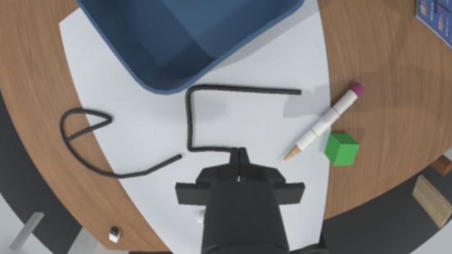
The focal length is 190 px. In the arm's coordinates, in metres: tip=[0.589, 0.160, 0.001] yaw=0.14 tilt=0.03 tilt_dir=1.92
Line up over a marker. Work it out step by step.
Marker: pixel (325, 121)
Going straight down, the gripper lands at: (235, 123)
Error right in the image ≈ 0.110 m
Error up in the image ≈ 0.011 m
Image right, in the arm's axes = (cos(yaw), sin(yaw)) = (cos(0.14), sin(0.14)) = (0.990, 0.140)
Image up, in the arm's axes = (-sin(yaw), cos(yaw)) = (-0.140, 0.990)
Move = error right · image right + error up · image up = 0.110 · (0.990, 0.140) + 0.011 · (-0.140, 0.990) = (0.107, 0.026) m
Target = tip + move = (0.589, 0.160) + (0.107, 0.026) = (0.696, 0.186) m
Length of the move = √(0.107² + 0.026²) = 0.110 m
Lined up to begin with (within 0.02 m)? 0.110 ≥ 0.02, so no
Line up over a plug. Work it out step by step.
Plug: pixel (114, 234)
Going straight down, the gripper lands at: (235, 123)
Error right in the image ≈ -0.254 m
Error up in the image ≈ -0.263 m
Image right, in the arm's axes = (cos(yaw), sin(yaw)) = (cos(0.14), sin(0.14)) = (0.990, 0.140)
Image up, in the arm's axes = (-sin(yaw), cos(yaw)) = (-0.140, 0.990)
Move = error right · image right + error up · image up = -0.254 · (0.990, 0.140) + (-0.263) · (-0.140, 0.990) = (-0.215, -0.296) m
Target = tip + move = (0.589, 0.160) + (-0.215, -0.296) = (0.374, -0.136) m
Length of the move = √((-0.215)² + (-0.296)²) = 0.366 m
Lined up to begin with (within 0.02 m)? 0.366 ≥ 0.02, so no
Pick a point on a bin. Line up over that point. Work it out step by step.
Bin: pixel (197, 23)
Going straight down, the gripper lands at: (235, 123)
Error right in the image ≈ -0.043 m
Error up in the image ≈ 0.115 m
Image right, in the arm's axes = (cos(yaw), sin(yaw)) = (cos(0.14), sin(0.14)) = (0.990, 0.140)
Image up, in the arm's axes = (-sin(yaw), cos(yaw)) = (-0.140, 0.990)
Move = error right · image right + error up · image up = -0.043 · (0.990, 0.140) + 0.115 · (-0.140, 0.990) = (-0.059, 0.108) m
Target = tip + move = (0.589, 0.160) + (-0.059, 0.108) = (0.530, 0.268) m
Length of the move = √((-0.059)² + 0.108²) = 0.123 m
Lined up to begin with (within 0.02 m)? 0.123 ≥ 0.02, so no
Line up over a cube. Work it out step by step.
Cube: pixel (341, 149)
Going straight down, the gripper lands at: (235, 123)
Error right in the image ≈ 0.131 m
Error up in the image ≈ -0.017 m
Image right, in the arm's axes = (cos(yaw), sin(yaw)) = (cos(0.14), sin(0.14)) = (0.990, 0.140)
Image up, in the arm's axes = (-sin(yaw), cos(yaw)) = (-0.140, 0.990)
Move = error right · image right + error up · image up = 0.131 · (0.990, 0.140) + (-0.017) · (-0.140, 0.990) = (0.132, 0.002) m
Target = tip + move = (0.589, 0.160) + (0.132, 0.002) = (0.721, 0.162) m
Length of the move = √(0.132² + 0.002²) = 0.132 m
Lined up to begin with (within 0.02 m)? 0.132 ≥ 0.02, so no
